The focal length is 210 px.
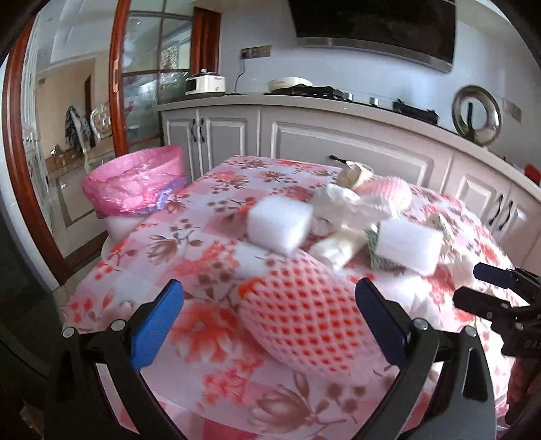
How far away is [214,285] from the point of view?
0.730 ft

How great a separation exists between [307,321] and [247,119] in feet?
2.77

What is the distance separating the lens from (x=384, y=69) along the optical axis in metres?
0.80

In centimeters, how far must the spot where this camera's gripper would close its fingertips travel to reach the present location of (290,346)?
6.8

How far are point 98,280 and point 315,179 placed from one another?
18.87 inches

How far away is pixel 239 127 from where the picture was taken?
84.7 cm

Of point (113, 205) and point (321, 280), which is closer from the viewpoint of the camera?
point (321, 280)

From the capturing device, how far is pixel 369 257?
0.27 meters

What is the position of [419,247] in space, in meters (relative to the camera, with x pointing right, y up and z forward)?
(0.175, -0.029, 0.197)

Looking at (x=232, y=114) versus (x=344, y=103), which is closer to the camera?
(x=344, y=103)

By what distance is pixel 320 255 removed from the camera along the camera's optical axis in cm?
23.4

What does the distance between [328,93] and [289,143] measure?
0.31 m

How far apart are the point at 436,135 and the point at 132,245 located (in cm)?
80.0

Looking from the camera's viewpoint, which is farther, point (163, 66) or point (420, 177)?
point (163, 66)

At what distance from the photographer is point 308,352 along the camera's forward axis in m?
0.14

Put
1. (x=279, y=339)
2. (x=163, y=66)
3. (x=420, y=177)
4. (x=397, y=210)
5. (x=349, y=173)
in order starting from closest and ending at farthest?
(x=279, y=339), (x=397, y=210), (x=349, y=173), (x=420, y=177), (x=163, y=66)

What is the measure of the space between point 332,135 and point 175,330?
0.72 meters

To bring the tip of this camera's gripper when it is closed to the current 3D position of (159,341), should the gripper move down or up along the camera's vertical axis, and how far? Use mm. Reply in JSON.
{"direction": "down", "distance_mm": 20}

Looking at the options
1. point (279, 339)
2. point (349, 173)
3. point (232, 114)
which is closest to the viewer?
point (279, 339)

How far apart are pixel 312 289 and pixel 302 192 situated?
11.49 inches

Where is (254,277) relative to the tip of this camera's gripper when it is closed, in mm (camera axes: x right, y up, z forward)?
(-17, -28, 104)

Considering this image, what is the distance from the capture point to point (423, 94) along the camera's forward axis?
75.1 cm

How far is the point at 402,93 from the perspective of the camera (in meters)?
0.82

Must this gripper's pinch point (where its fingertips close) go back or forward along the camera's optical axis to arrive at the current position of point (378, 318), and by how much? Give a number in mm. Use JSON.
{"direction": "back", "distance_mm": 49}

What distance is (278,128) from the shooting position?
761 mm

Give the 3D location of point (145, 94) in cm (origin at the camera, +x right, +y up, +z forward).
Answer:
(-85.7, 88.3, 104.5)

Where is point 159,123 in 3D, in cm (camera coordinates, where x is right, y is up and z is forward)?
(-81.3, 73.3, 125.8)
